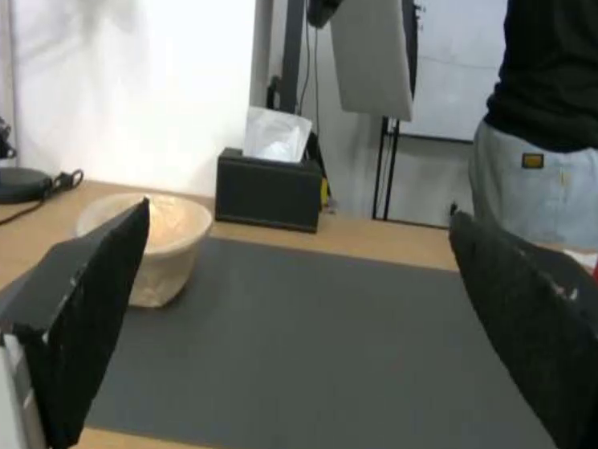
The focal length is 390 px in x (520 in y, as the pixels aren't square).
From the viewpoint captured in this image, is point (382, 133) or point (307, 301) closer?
point (307, 301)

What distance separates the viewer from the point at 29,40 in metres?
0.803

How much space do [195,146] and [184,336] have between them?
1.684 feet

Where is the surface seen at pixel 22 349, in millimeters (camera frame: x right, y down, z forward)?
(-55, 19, 73)

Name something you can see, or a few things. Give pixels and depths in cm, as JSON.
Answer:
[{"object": "dark grey mat", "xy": [301, 352], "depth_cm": 41.6}]

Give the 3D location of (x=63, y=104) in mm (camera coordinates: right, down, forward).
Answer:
(-526, -202, 826)

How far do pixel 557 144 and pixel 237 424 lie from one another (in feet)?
3.649

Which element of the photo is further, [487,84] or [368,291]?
[487,84]

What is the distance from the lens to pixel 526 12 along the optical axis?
3.701ft

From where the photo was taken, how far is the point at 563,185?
3.491 feet

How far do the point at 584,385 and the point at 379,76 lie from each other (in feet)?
6.123

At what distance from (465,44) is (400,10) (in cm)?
116.8

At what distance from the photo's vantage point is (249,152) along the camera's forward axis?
755 millimetres

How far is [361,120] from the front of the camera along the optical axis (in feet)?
9.343

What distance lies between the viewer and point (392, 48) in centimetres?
173.7

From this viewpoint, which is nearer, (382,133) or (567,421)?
(567,421)

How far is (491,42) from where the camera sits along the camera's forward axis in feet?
8.528

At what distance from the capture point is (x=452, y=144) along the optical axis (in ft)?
9.223
